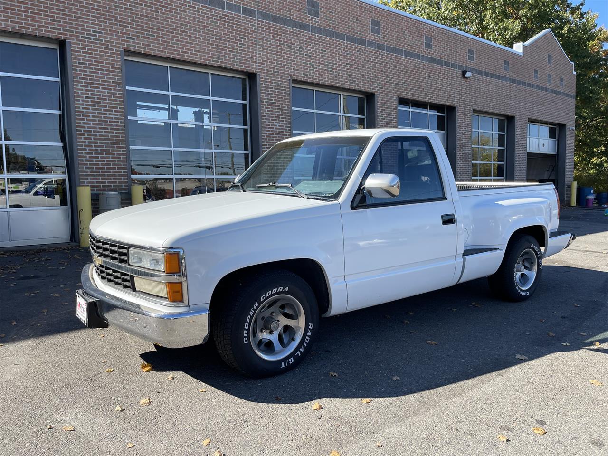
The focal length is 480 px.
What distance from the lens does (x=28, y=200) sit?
1005 centimetres

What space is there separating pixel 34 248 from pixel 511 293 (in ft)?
29.2

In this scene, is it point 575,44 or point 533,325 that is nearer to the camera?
point 533,325

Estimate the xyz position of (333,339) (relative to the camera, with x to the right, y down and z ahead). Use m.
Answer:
(0.28, 1.06, 4.54)

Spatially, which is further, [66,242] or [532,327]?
[66,242]

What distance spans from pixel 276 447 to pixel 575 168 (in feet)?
123

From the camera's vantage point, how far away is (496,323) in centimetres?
505

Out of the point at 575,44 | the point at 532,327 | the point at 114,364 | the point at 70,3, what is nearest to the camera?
the point at 114,364

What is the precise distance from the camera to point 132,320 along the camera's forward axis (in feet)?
10.8

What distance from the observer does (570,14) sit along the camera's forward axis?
2817 cm

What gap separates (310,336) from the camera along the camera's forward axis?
3838mm

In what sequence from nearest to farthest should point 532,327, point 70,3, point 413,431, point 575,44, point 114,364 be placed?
point 413,431 → point 114,364 → point 532,327 → point 70,3 → point 575,44

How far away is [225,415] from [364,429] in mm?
914

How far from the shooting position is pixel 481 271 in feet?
17.1

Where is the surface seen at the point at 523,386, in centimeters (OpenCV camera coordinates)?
(163, 118, 354)

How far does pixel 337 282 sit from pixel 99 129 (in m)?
8.41

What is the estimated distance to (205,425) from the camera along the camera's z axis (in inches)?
119

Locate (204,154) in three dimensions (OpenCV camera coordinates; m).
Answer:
(-2.60, -1.92, 12.52)

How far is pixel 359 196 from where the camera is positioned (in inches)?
159

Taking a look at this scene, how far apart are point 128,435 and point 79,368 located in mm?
1263

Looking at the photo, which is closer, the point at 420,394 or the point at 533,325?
the point at 420,394

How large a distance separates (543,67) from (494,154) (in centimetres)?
580

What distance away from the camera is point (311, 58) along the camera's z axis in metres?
14.0
